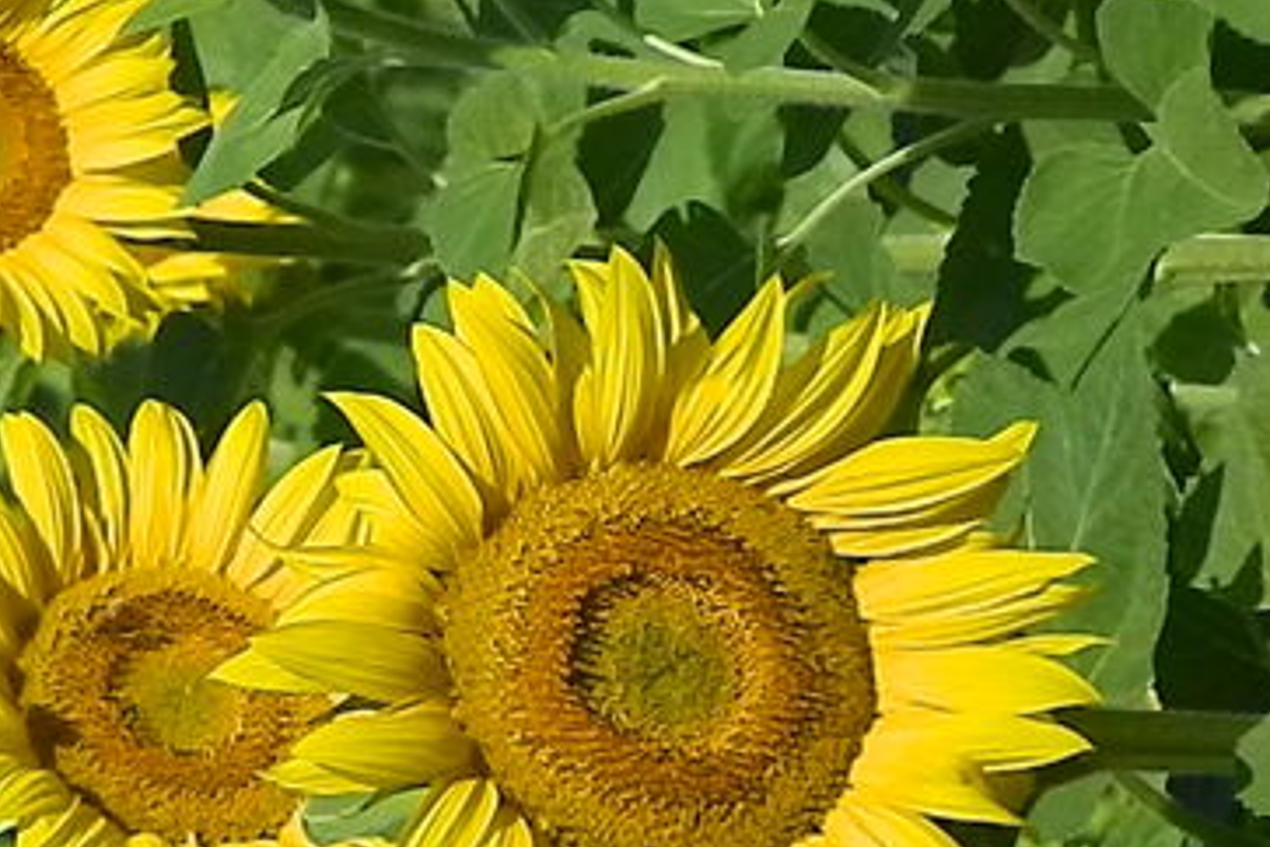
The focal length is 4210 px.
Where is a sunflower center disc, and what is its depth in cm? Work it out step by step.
Location: (662, 670)
Opposite edges: (488, 544), (837, 796)
Apparent size = √((837 − 488)² + (796 − 544)²) = 430 px
Actual size ≈ 10.1 cm
Depth = focal length × actual size ÷ apparent size = 4210 × 10.1 ÷ 430 = 98.9 cm
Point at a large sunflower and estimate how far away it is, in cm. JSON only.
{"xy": [676, 659], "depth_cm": 98.9}
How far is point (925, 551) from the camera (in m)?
0.975
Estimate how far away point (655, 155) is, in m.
1.239
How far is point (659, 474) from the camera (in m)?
0.988
